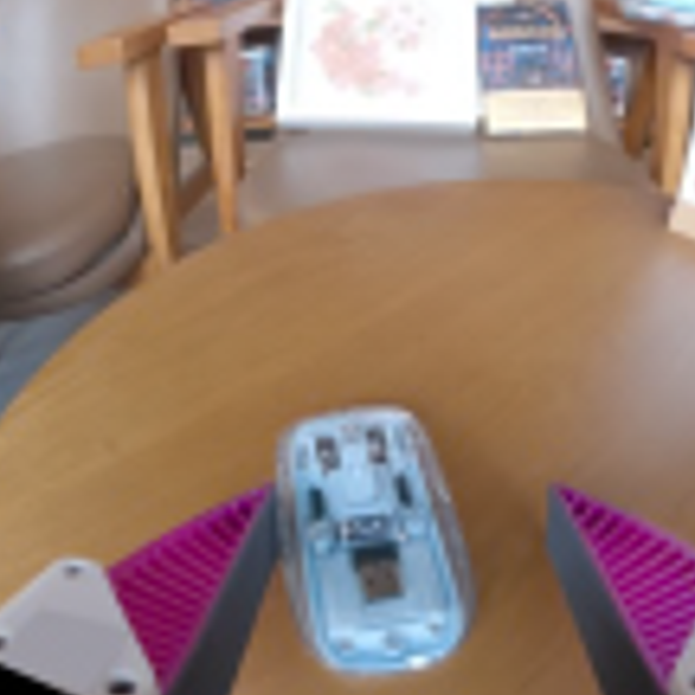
Operator: Checking: how far is the spot at pixel (x=222, y=582) from my camera right now?
Robot: ~0.113 metres
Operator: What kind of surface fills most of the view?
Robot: A round wooden tabletop
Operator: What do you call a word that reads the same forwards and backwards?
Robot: A word that reads the same in both directions is called a palindrome.
Operator: the spot at pixel (x=209, y=460) or the point at (x=376, y=35) nearer to camera
Robot: The spot at pixel (x=209, y=460)
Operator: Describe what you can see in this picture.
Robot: A clear-shelled, light blue computer mouse sits on a round wooden table between two magenta and grey gripper fingers. Behind the table is a chair with a white item with a pinkish pattern and a darker patterned item on it. Another brown padded seat is at the left.
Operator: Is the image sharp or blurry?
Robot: Rather blurry
Operator: When you look at this picture and think about how far things are from the camera, which would you say is nearer, the spot at pixel (x=61, y=54) or the spot at pixel (x=543, y=144)?
Robot: The spot at pixel (x=543, y=144)
Operator: What's the spatial distance between the spot at pixel (x=543, y=318) and the spot at pixel (x=209, y=460)?
Robot: ~0.186 metres
